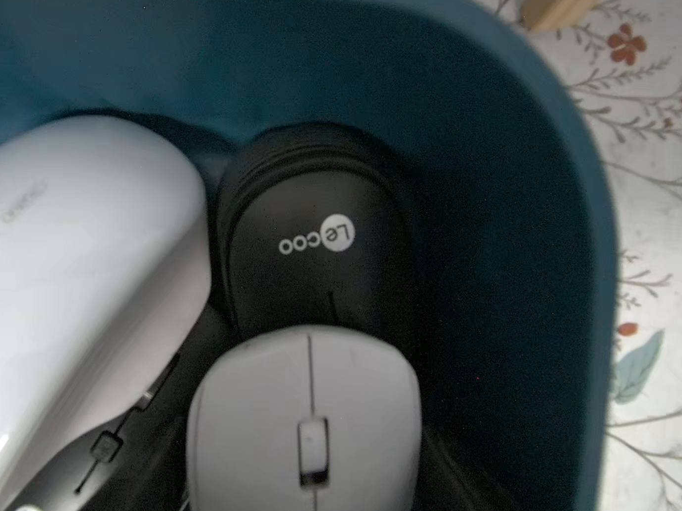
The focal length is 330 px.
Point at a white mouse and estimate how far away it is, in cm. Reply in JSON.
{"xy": [305, 426], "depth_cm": 7.5}
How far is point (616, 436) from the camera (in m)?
0.139
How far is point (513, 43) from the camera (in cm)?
5.6
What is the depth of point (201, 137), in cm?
10.5
